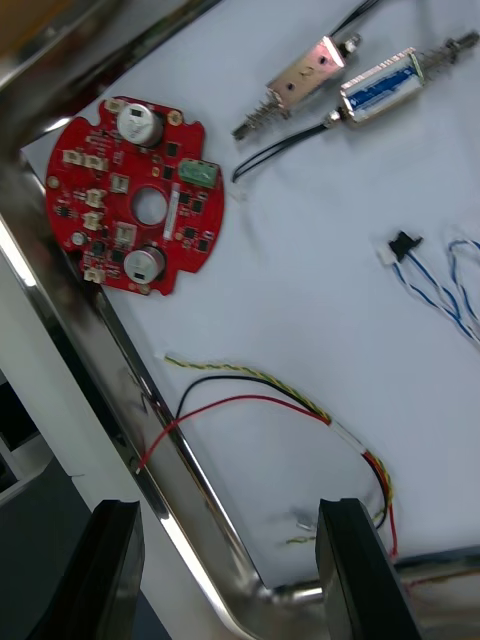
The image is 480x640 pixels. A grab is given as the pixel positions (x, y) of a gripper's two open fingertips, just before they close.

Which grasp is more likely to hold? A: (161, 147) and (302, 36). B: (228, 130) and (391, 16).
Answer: B

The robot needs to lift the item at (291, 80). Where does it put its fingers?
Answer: [[267, 133], [346, 27]]

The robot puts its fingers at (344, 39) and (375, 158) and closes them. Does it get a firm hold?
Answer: No

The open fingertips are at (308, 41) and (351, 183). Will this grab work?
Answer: No

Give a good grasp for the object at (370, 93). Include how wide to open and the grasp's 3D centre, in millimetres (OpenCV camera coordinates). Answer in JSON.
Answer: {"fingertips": [[325, 162], [447, 8]], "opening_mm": 68, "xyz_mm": [62, -94, 161]}

